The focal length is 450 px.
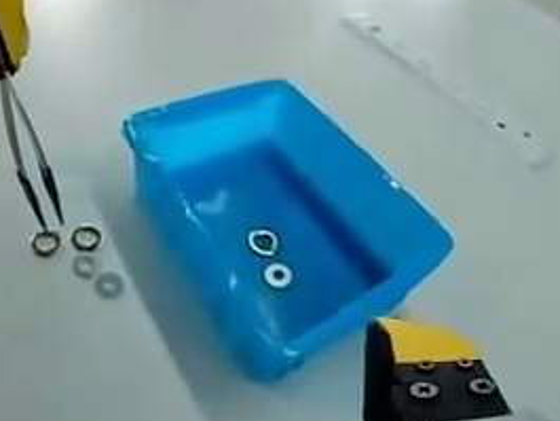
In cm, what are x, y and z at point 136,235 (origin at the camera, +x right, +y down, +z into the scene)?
(-8.4, 1.6, 25.6)

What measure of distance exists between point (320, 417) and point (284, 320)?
5.8 cm

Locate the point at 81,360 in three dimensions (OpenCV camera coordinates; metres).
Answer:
(-0.093, 0.079, 0.198)

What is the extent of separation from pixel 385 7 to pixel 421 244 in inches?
17.95

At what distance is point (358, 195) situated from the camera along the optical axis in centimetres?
27.5

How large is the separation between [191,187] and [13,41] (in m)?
0.168

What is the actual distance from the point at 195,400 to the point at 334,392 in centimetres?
7.0

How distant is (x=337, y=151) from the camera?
0.280 meters

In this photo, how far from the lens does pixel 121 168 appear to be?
28.8 centimetres

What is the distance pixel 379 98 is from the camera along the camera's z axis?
0.409 metres

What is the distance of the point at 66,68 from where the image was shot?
0.351 m

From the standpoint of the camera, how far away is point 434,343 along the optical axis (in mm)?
143

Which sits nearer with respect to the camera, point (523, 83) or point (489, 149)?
point (489, 149)

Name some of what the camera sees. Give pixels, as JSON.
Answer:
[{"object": "tweezers", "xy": [20, 125]}]

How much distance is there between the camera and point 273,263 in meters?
0.261

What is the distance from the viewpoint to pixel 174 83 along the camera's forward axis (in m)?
0.365

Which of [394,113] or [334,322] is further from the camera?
[394,113]

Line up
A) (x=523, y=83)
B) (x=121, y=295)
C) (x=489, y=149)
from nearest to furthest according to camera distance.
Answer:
1. (x=121, y=295)
2. (x=489, y=149)
3. (x=523, y=83)
